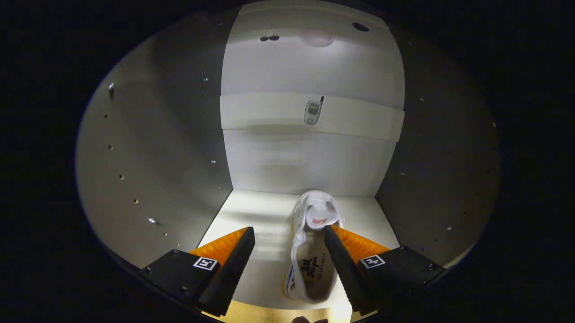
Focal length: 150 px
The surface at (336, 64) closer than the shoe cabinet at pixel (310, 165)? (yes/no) Yes
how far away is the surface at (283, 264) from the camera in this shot Approx. 17.2 centimetres
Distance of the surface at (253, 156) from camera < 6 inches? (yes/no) No
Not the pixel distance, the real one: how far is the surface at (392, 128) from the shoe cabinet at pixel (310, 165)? Approx. 18.1 centimetres
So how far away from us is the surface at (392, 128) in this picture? Approx. 21.8 centimetres
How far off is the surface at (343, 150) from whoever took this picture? Approx. 25.3 centimetres
